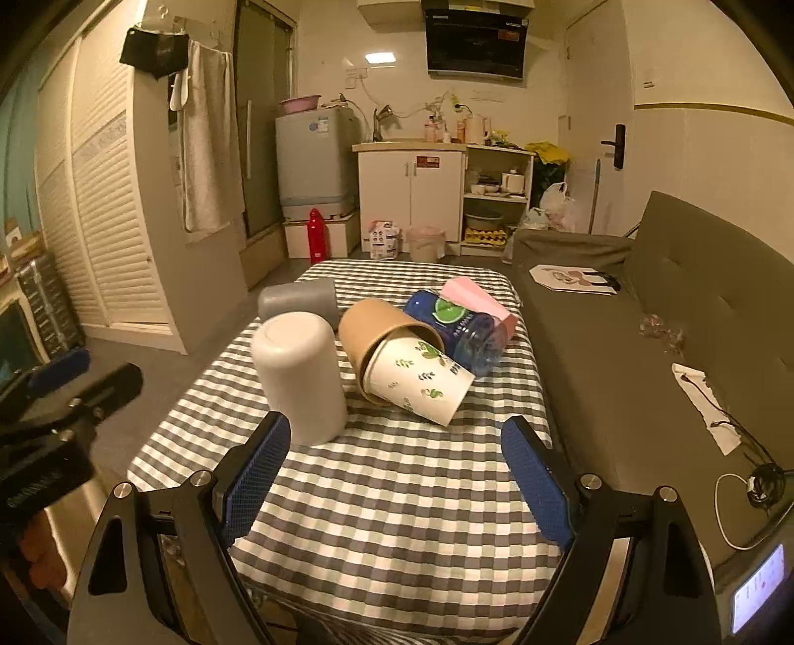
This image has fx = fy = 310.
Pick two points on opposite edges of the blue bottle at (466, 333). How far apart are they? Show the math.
Physical size ≈ 12.1 cm
Endpoints: (411, 296), (501, 357)
Size in the image = √((501 − 411)² + (357 − 296)²) = 109 px
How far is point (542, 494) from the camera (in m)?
0.073
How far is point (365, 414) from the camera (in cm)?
28.5
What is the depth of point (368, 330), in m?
0.272
